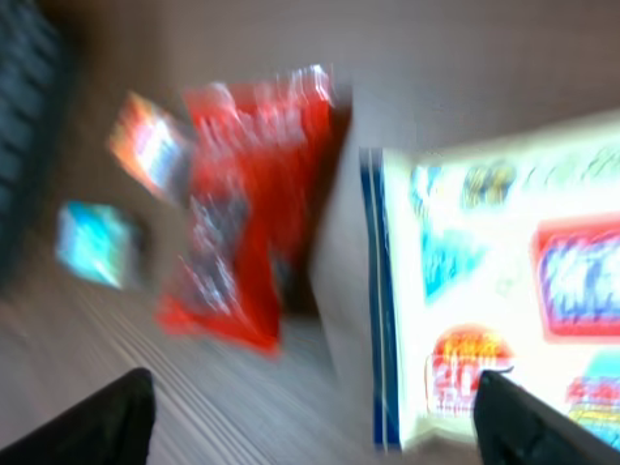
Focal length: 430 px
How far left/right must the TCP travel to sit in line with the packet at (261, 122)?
3.4 cm to the left
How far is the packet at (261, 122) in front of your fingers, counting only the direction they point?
20.0 cm
